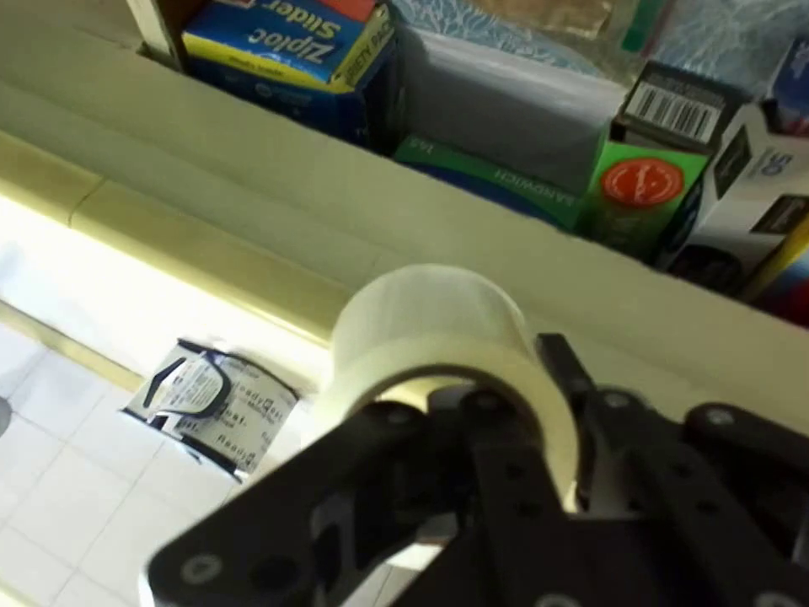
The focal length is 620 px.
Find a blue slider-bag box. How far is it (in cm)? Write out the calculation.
Position in the image: (291, 56)
Edge pixels: (188, 66), (400, 79)
Span in pixels = √((400 − 188)² + (79 − 66)²) = 212 px
Real span ≈ 12.1 cm
Depth = focal length × real span / span in pixels = 620 × 12.1 / 212 = 35.4 cm
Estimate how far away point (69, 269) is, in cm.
32.7
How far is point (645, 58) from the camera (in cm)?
29.5
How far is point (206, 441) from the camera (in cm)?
32.4
